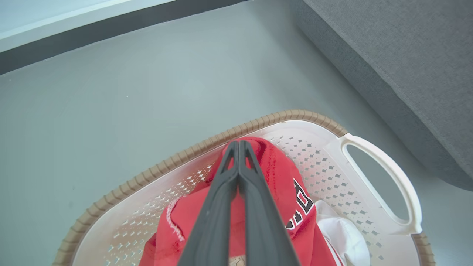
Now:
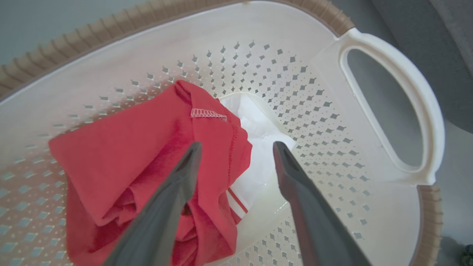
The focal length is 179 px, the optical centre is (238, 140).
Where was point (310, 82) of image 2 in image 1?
[323, 160]
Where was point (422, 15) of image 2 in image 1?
[398, 107]
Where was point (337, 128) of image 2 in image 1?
[348, 193]
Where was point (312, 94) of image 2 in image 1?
[325, 168]
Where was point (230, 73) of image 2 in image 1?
hidden
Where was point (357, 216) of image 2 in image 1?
[374, 264]
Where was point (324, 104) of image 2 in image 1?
[335, 175]
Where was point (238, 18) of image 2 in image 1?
[274, 124]
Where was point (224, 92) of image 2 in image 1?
hidden
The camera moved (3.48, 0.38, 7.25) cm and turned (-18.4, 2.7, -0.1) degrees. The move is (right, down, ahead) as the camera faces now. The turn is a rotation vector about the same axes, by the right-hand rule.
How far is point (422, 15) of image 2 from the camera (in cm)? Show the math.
Match in image 1: (398, 107)
Lens distortion: too large to triangulate
Estimated depth ≈ 19.0 cm
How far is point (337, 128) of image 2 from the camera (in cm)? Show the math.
Match in image 1: (348, 193)
Lens distortion: small
Corrected for the turn = (348, 193) rotated by (18.4, -2.7, 0.1) degrees = (333, 134)
Parallax in y = 134 - 128 = 6 px, too small to triangulate
Estimated depth ≈ 15.6 cm
